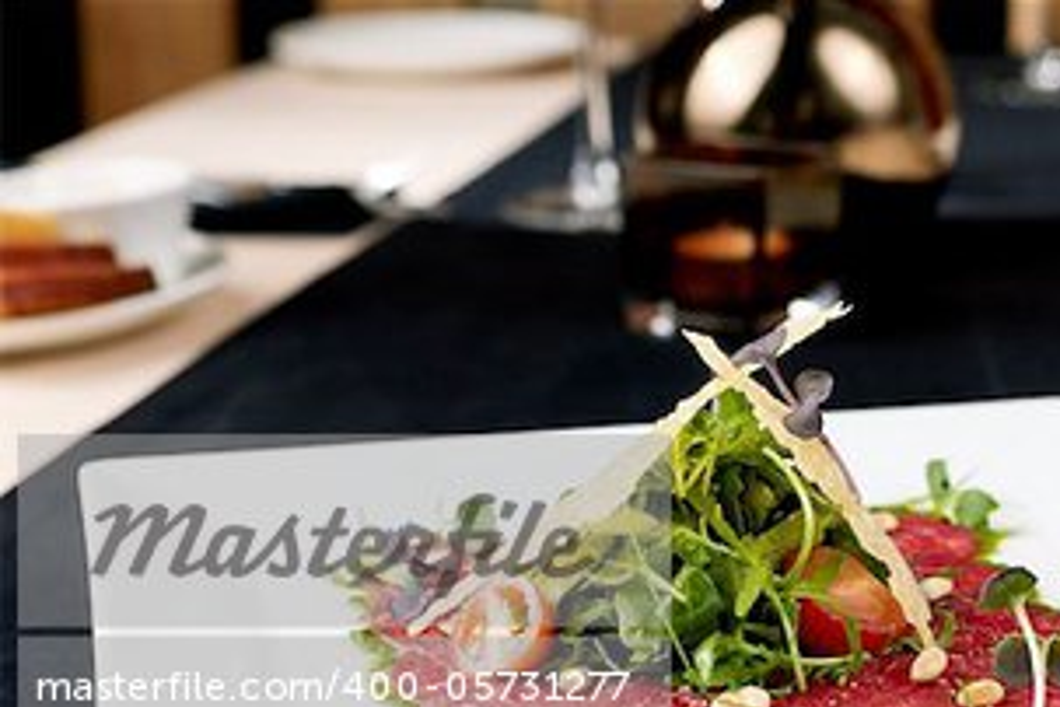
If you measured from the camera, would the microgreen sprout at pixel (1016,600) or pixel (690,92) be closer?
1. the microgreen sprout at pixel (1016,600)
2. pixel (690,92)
1

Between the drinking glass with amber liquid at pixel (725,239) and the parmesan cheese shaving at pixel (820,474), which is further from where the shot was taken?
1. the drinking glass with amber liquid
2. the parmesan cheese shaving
1

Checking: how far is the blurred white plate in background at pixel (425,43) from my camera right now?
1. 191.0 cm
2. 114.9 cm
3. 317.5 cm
1

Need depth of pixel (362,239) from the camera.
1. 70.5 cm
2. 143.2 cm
2

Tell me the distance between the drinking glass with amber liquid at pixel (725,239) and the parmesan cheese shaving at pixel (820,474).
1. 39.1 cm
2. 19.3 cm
1

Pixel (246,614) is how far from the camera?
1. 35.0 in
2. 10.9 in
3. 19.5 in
1

